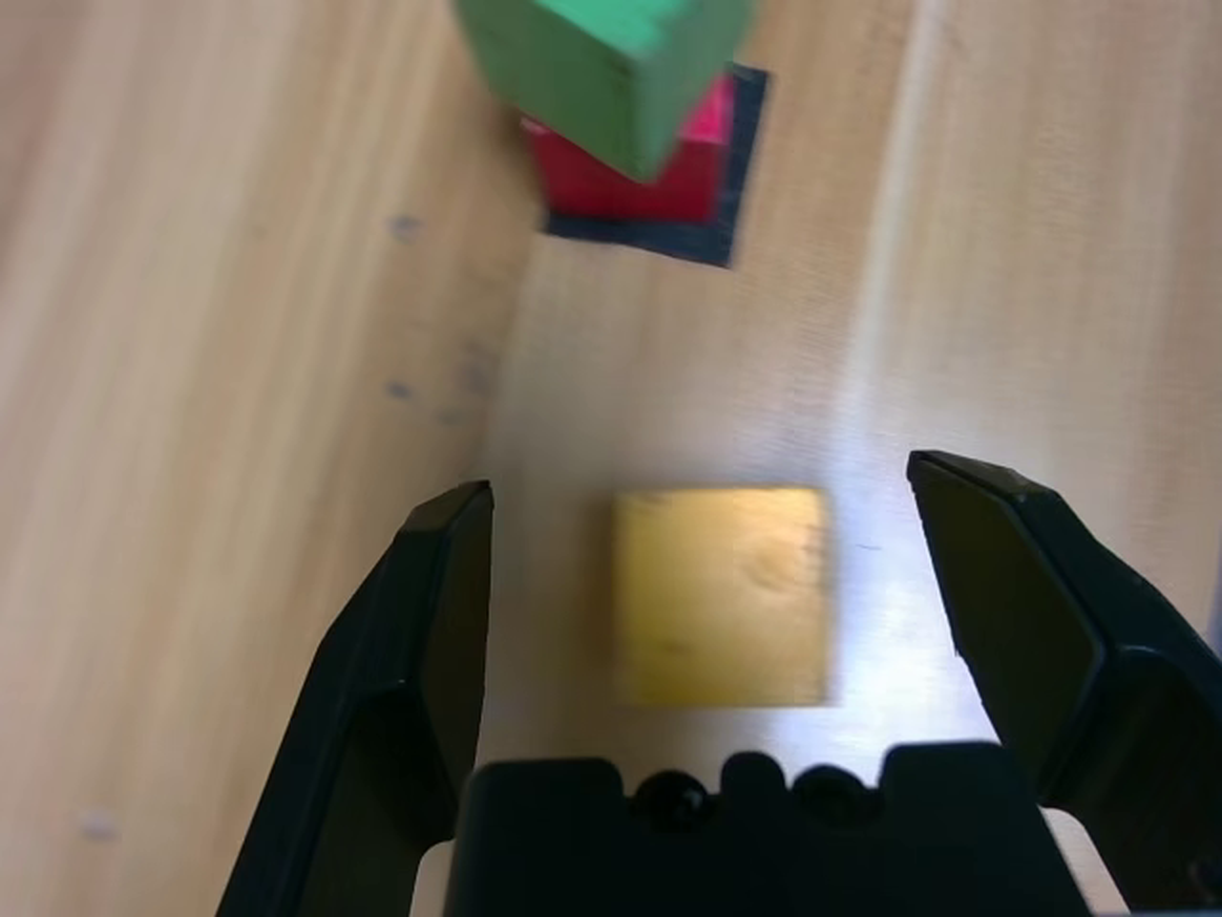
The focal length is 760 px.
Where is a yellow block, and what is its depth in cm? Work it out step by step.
Location: (722, 616)
Edge pixels: (720, 491), (726, 705)
Apparent span = √((726 − 720)² + (705 − 491)²) = 214 px
Real span ≈ 4.0 cm
Depth = focal length × real span / apparent span = 760 × 4.0 / 214 = 14.2 cm
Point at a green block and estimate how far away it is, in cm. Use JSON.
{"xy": [613, 71], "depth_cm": 12.0}
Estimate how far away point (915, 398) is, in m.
0.179
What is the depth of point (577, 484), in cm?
18.3
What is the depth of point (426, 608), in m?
0.084
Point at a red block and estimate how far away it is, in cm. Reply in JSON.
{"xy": [583, 186], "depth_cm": 17.6}
